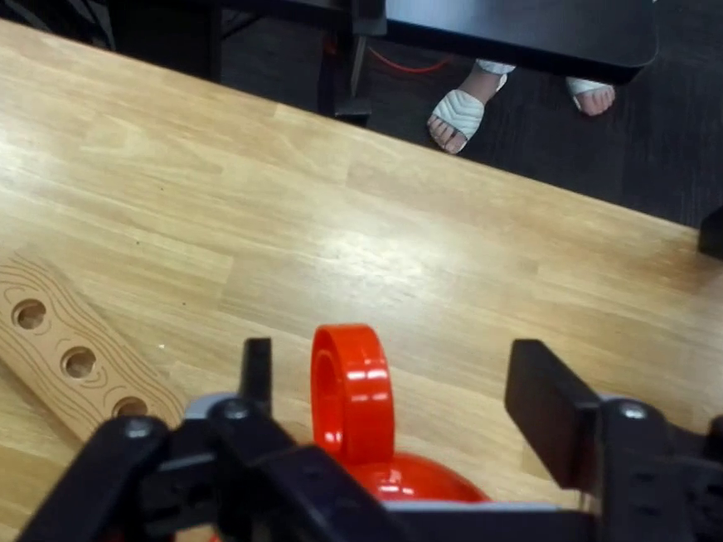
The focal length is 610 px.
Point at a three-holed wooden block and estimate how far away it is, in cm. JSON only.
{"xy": [31, 318], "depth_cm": 25.1}
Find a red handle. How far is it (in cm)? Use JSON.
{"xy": [351, 397], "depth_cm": 16.6}
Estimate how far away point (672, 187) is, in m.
1.160
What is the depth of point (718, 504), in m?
0.115
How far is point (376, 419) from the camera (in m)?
0.167
